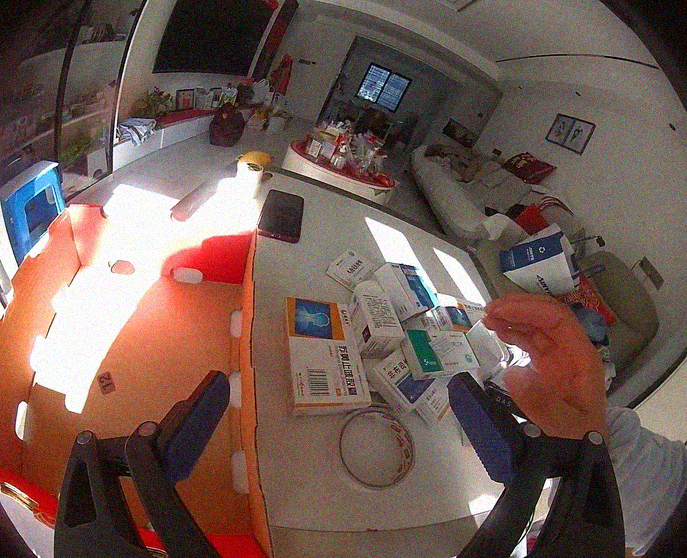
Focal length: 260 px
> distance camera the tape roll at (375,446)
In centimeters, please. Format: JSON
{"value_cm": 23.1}
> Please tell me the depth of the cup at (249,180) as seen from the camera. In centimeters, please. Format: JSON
{"value_cm": 43.3}
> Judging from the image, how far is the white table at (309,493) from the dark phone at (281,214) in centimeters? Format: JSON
{"value_cm": 41.3}
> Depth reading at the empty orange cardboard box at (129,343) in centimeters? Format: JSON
{"value_cm": 19.7}
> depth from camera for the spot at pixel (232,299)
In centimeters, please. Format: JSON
{"value_cm": 28.8}
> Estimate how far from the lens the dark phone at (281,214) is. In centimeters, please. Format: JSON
{"value_cm": 44.0}
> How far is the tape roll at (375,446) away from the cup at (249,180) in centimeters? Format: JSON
{"value_cm": 46.1}
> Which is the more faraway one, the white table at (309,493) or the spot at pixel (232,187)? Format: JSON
{"value": "spot at pixel (232,187)"}
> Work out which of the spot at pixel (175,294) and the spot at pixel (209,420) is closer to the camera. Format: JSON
{"value": "spot at pixel (209,420)"}
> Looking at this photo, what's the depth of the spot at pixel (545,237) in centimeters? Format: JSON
{"value_cm": 88.3}
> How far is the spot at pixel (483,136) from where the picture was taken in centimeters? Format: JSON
{"value_cm": 318.6}
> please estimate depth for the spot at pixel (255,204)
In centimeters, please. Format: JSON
{"value_cm": 45.1}
